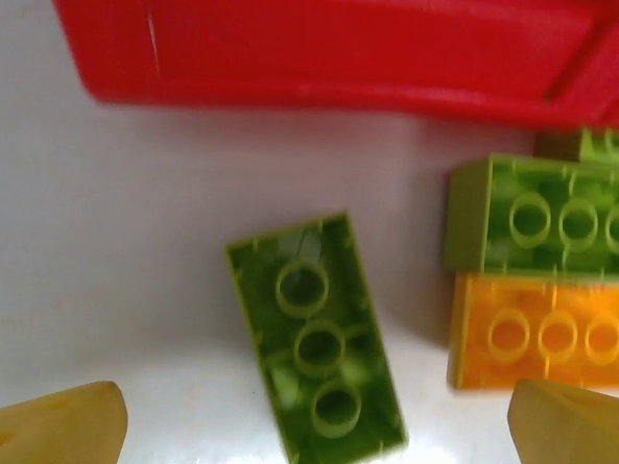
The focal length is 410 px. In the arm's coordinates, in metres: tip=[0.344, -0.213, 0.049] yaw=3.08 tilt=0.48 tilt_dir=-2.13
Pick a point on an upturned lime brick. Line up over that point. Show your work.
Upturned lime brick: pixel (315, 347)
Where the gripper would land: (307, 388)
Gap right in the picture ≈ 0.003 m
Gap up in the picture ≈ 0.009 m
Picture right, in the arm's axes = (cos(yaw), sin(yaw)) = (cos(3.08), sin(3.08)) = (-0.998, 0.062)
Picture up, in the arm's axes = (-sin(yaw), cos(yaw)) = (-0.062, -0.998)
Move = gap right × picture right + gap up × picture up = 0.003 × (-0.998, 0.062) + 0.009 × (-0.062, -0.998) = (-0.004, -0.009) m
Goal = tip + move = (0.344, -0.213) + (-0.004, -0.009) = (0.340, -0.222) m
Distance to move = √((-0.004)² + (-0.009)²) = 0.010 m
Already lined up (within 0.02 m)? 0.010 < 0.02, so yes
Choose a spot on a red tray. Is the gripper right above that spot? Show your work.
Red tray: pixel (340, 52)
Where the gripper would land: (307, 388)
Gap right in the picture ≈ 0.004 m
Gap up in the picture ≈ 0.075 m
Picture right, in the arm's axes = (cos(yaw), sin(yaw)) = (cos(3.08), sin(3.08)) = (-0.998, 0.062)
Picture up, in the arm's axes = (-sin(yaw), cos(yaw)) = (-0.062, -0.998)
Move = gap right × picture right + gap up × picture up = 0.004 × (-0.998, 0.062) + 0.075 × (-0.062, -0.998) = (-0.009, -0.075) m
Goal = tip + move = (0.344, -0.213) + (-0.009, -0.075) = (0.335, -0.288) m
Distance to move = √((-0.009)² + (-0.075)²) = 0.076 m
Lined up (within 0.02 m)? 0.076 ≥ 0.02, so no
